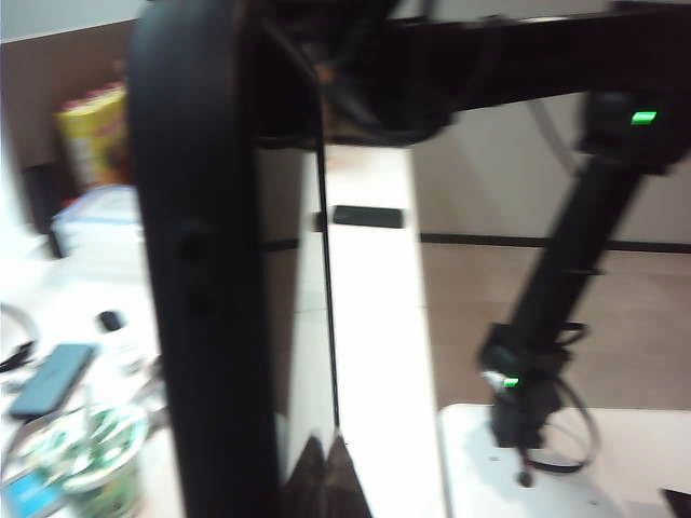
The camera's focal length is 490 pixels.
Question: pixel x=97, y=461 or the broad glossy black bar at pixel x=200, y=281 nearer to camera
Answer: the broad glossy black bar at pixel x=200, y=281

Question: Camera distance of pixel x=421, y=32? A rough figure will do.
Answer: around 293 millimeters

Question: Is pixel x=595, y=354 nearer than 3000 millimeters to the camera or not?
Answer: yes

